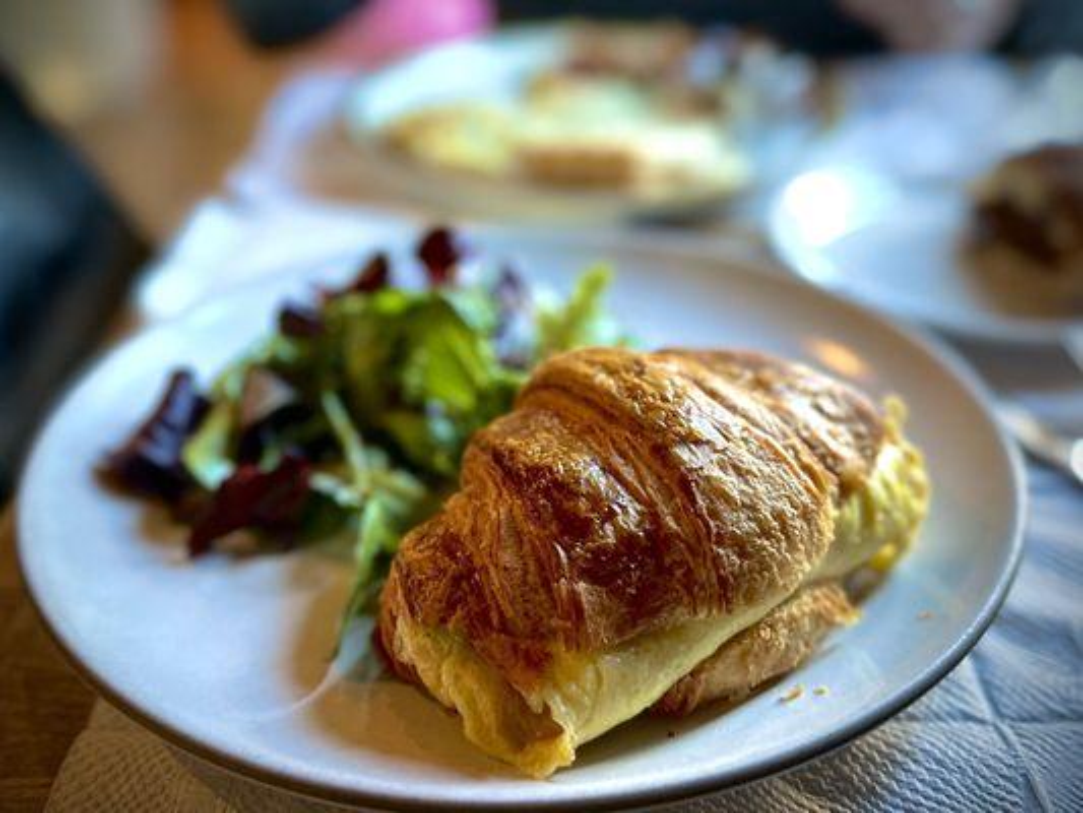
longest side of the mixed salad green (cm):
16
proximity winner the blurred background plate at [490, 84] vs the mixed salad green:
mixed salad green
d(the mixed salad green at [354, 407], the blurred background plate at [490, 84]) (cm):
39
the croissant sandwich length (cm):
13
